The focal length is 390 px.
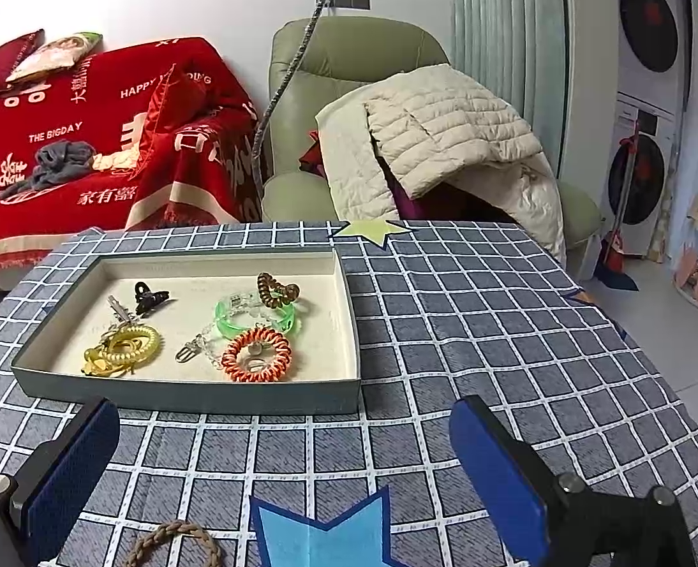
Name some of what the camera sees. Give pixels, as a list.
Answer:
- brown coil tie [278, 290]
- clear beaded chain [201, 347]

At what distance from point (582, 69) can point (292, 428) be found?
1.48m

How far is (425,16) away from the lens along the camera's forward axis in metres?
1.61

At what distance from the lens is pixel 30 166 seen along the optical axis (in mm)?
1286

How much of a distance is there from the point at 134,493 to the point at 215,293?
244 millimetres

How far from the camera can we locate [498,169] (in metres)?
0.81

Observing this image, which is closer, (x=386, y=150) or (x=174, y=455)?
(x=174, y=455)

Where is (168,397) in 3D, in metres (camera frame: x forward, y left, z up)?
(0.254, 0.129, -0.084)

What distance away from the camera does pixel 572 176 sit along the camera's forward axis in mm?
1270

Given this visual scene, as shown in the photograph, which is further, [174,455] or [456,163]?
[456,163]

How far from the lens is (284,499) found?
21.4cm

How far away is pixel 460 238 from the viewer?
22.24 inches

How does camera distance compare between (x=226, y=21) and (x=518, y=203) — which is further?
(x=226, y=21)

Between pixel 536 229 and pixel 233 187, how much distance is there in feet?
2.59

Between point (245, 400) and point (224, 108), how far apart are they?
58.16 inches

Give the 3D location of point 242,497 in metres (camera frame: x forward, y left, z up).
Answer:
(0.211, 0.061, -0.133)

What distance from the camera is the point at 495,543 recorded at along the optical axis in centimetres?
18.9

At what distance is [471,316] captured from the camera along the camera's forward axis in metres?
0.39
